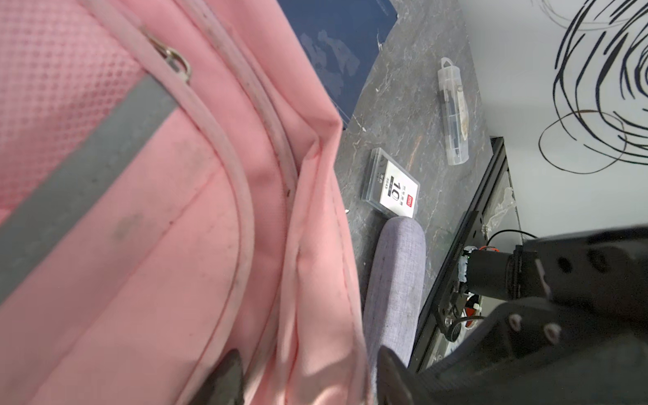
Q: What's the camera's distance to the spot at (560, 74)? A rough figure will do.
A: The depth is 48 cm.
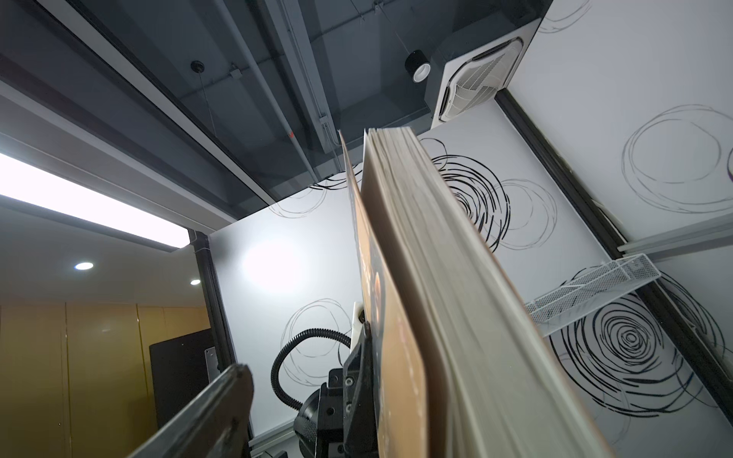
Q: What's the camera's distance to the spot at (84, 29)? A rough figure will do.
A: The depth is 129 cm.
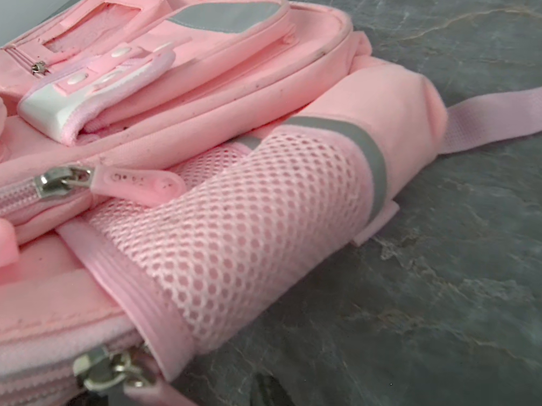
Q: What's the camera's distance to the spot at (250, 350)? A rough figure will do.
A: The depth is 17 cm.
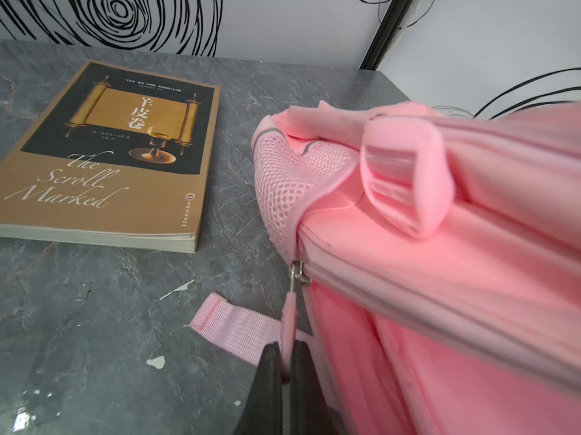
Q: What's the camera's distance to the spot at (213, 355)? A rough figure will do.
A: The depth is 16 cm.
